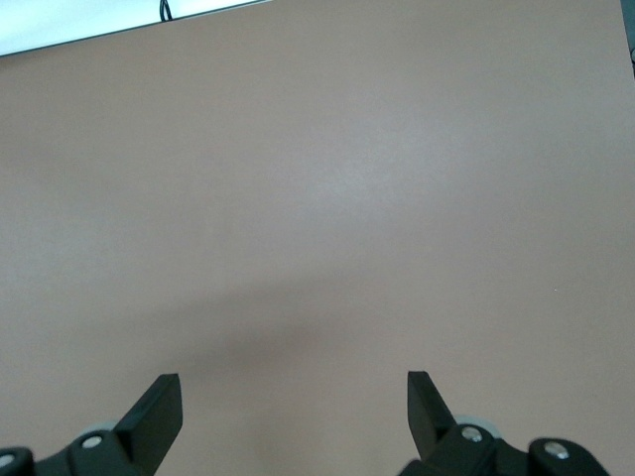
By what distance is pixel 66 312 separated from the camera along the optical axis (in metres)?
0.625

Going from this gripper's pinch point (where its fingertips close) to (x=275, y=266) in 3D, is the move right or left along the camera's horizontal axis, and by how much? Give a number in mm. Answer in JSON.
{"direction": "left", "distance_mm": 61}

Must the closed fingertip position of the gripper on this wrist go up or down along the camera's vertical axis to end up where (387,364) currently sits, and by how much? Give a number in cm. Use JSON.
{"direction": "down", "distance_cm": 14.4}

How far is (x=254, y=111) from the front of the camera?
0.605m

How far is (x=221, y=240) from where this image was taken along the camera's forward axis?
618 millimetres

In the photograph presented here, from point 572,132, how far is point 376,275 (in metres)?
0.384

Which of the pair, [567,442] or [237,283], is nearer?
[567,442]

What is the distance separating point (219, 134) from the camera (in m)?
0.608

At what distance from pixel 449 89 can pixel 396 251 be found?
26.8 cm

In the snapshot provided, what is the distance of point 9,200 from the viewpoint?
24.28 inches

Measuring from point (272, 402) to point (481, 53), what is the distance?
653 mm

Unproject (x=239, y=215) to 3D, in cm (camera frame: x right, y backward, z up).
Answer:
(-12.9, -61.6, 3.8)

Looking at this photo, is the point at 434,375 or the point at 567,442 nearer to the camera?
the point at 567,442

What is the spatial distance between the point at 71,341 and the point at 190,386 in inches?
8.19

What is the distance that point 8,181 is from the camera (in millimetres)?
615

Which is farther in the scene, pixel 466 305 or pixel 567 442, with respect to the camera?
pixel 466 305

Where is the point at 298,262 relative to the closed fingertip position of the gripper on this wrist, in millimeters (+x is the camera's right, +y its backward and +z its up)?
(-24, -456, 23)

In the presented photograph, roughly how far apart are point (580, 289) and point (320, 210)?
0.440 metres

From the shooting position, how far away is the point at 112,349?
628mm

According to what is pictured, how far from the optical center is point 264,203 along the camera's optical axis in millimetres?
614

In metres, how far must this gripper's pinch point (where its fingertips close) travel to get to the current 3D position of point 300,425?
0.532

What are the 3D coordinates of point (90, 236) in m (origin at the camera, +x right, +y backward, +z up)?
(-0.372, -0.619, 0.005)

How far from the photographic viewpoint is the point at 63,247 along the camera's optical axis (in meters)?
0.620

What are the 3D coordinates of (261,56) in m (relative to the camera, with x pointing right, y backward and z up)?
(-0.092, -0.600, 0.289)

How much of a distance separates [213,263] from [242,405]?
0.788 ft
